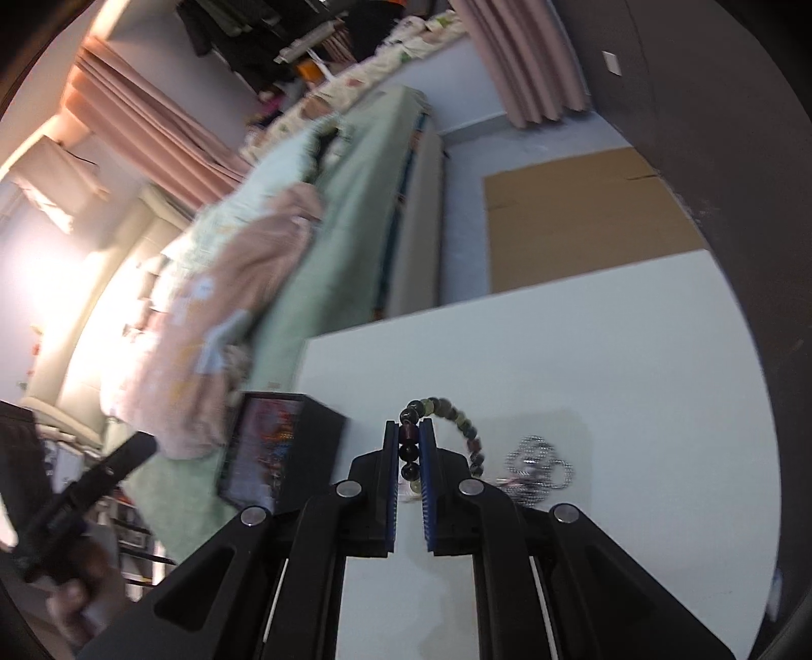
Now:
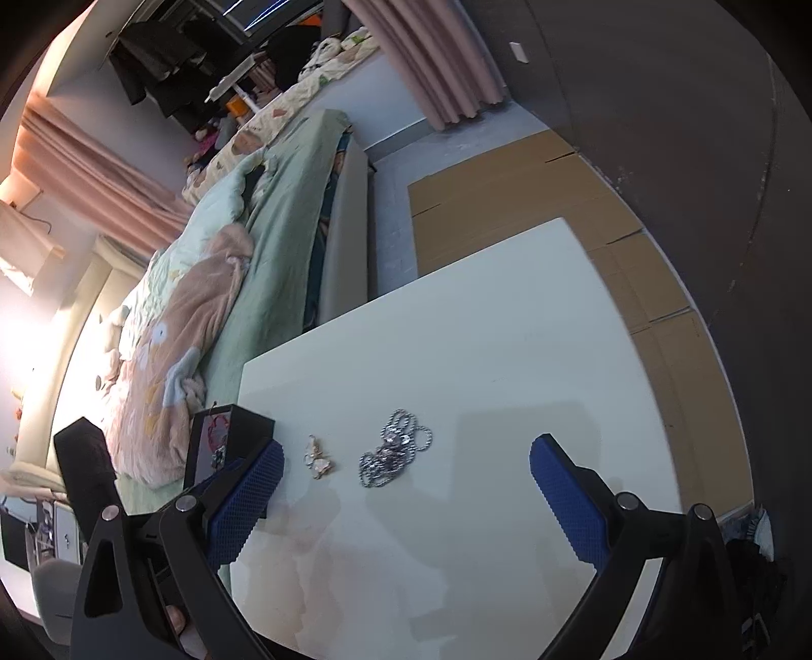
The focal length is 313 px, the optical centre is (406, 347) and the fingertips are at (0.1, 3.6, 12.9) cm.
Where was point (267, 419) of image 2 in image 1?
[340, 416]
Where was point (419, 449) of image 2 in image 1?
[555, 486]
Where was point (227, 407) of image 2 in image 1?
[291, 396]
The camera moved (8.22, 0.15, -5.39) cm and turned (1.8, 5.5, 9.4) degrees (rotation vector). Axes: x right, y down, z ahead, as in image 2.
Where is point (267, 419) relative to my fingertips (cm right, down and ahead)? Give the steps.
In image 1: (340, 416)
Lens distortion: too large to triangulate
Depth by eye ≈ 32.2 cm
Right of the camera ≈ -15.6 cm
Down from the camera ≈ 8.1 cm
From the fingertips = (right, down, depth) - fingertips = (-15.6, 8.1, 32.2) - (0.1, 3.6, 12.9) = (-15.7, 4.5, 19.3) cm
Between the fingers? no
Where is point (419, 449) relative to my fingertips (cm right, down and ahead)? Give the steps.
In image 1: (555, 486)
Lens distortion: too large to triangulate
Depth by eye ≈ 22.9 cm
Right of the camera ≈ 1.0 cm
Down from the camera ≈ 7.7 cm
From the fingertips = (right, down, depth) - fingertips = (1.0, 7.7, 22.9) - (0.1, 3.6, 12.9) = (0.9, 4.1, 10.0) cm
Between the fingers? no
